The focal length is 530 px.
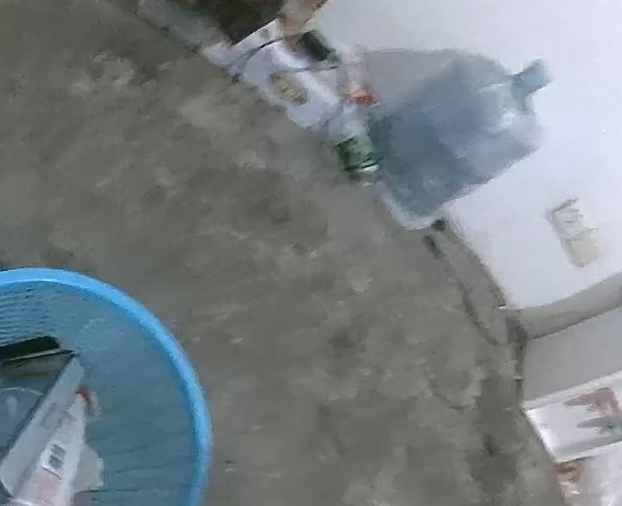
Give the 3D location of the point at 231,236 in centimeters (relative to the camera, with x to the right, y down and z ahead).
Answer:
(-12.0, -2.5, 81.7)

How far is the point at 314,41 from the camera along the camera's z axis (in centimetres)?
111.6

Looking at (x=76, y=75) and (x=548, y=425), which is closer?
(x=76, y=75)

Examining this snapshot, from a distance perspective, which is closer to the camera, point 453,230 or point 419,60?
point 419,60

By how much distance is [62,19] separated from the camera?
32.15 inches

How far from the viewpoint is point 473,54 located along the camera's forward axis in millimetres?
1176

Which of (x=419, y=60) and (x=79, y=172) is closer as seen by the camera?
(x=79, y=172)

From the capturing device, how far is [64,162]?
67.1 centimetres

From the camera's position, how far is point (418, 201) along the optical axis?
1.217 metres

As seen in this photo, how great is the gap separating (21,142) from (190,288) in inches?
12.31

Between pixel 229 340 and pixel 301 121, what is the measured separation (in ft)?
1.846

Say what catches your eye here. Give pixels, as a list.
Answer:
- white cable box (1, 432)
- white drink bottle (44, 489)
- blue mesh wastebasket (165, 393)

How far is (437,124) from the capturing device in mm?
1138

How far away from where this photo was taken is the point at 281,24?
1034 millimetres

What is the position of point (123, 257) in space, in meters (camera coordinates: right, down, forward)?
(-0.242, 0.002, 0.662)

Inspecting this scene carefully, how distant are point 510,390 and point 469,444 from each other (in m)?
0.313

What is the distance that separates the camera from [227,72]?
3.422ft

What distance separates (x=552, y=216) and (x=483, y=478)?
0.689 meters
